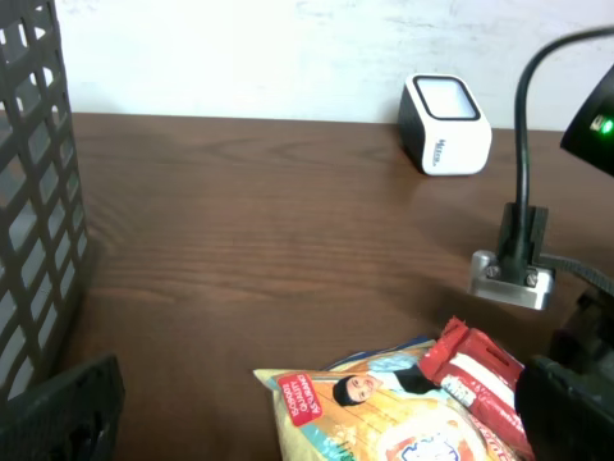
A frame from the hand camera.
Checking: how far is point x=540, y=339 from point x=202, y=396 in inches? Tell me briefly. 9.8 inches
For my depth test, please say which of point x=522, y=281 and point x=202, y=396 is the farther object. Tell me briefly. Point x=202, y=396, by depth.
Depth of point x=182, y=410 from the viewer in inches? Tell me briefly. Roughly 9.5 inches.
